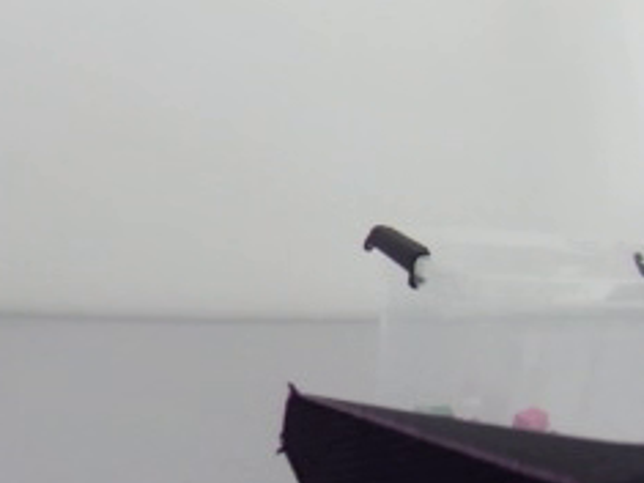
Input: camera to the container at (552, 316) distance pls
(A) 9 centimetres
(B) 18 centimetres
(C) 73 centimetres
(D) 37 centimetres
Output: D
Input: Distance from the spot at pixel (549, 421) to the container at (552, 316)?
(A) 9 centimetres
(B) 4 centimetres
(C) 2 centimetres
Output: A
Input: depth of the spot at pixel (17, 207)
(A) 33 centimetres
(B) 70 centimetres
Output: B
